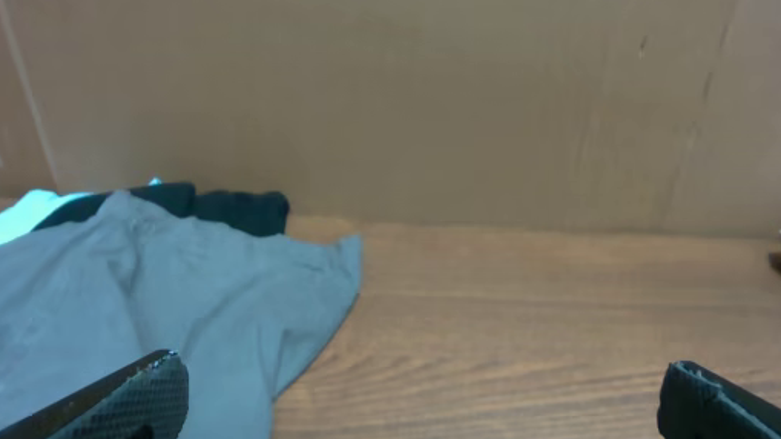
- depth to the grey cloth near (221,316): 424mm
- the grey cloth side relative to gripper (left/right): left
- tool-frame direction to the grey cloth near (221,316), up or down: down
